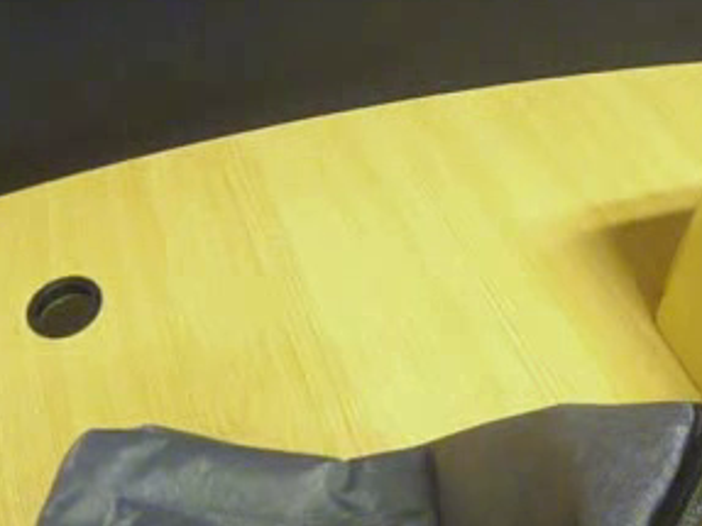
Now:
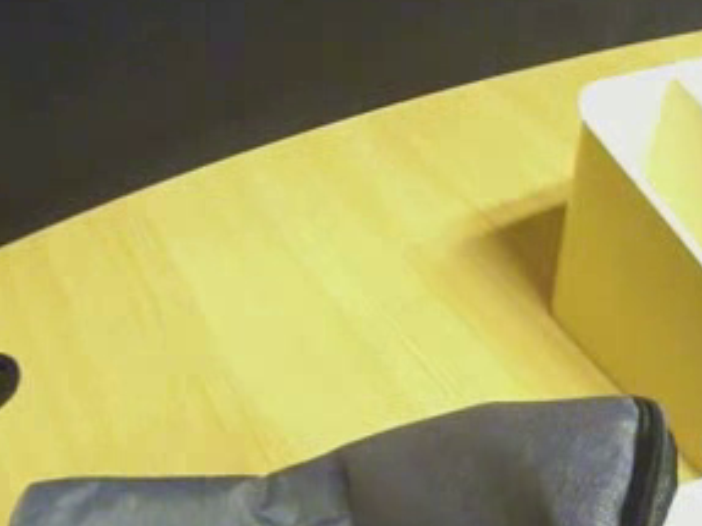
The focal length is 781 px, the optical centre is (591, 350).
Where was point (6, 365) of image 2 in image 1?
[87, 291]
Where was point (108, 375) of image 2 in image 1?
[194, 318]
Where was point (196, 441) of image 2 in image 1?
[275, 397]
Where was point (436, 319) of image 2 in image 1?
[539, 310]
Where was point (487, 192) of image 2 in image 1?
[604, 187]
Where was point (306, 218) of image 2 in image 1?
[420, 188]
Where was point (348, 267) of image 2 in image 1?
[455, 243]
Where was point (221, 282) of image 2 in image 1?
[324, 239]
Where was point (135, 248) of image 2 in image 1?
[240, 192]
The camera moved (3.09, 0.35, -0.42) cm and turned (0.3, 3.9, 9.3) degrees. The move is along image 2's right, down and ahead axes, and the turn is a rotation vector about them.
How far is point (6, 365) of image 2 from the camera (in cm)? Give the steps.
Same point in image 1: (87, 291)
Lens distortion: too large to triangulate
Depth ≈ 43.9 cm
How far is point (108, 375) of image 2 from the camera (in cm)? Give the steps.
Same point in image 1: (194, 318)
Lens distortion: too large to triangulate
Depth ≈ 45.6 cm
